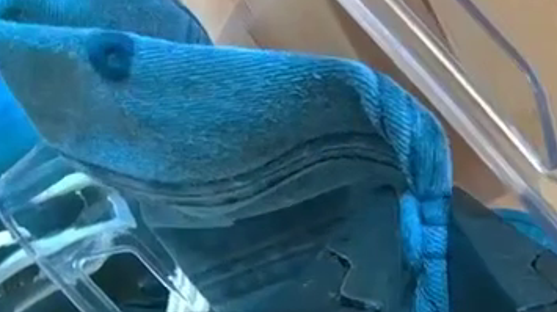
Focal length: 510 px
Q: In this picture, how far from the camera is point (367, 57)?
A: 21.5 cm
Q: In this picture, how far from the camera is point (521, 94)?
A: 17.7 cm
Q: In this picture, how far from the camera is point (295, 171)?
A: 11.9 cm
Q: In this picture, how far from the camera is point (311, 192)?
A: 12.2 cm
